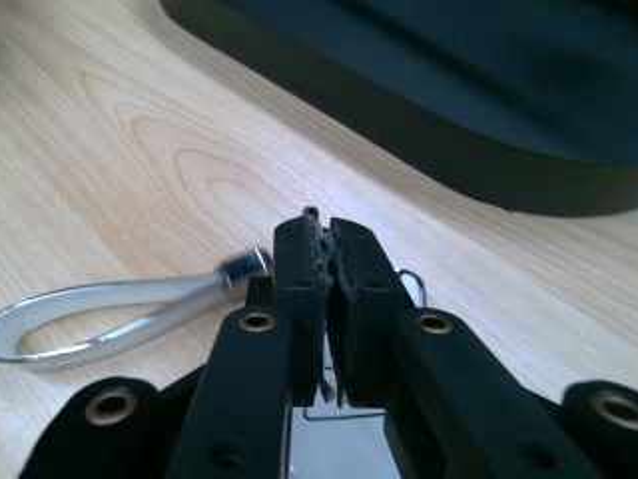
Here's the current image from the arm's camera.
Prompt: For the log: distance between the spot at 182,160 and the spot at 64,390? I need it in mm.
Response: 94 millimetres.

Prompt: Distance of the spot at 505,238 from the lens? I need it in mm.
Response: 158 millimetres.

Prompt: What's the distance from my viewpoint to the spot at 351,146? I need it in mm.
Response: 178 millimetres.

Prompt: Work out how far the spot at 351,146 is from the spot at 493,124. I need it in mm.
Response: 58 millimetres.

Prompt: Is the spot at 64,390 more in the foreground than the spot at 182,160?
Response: Yep.

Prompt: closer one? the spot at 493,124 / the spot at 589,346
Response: The spot at 589,346.

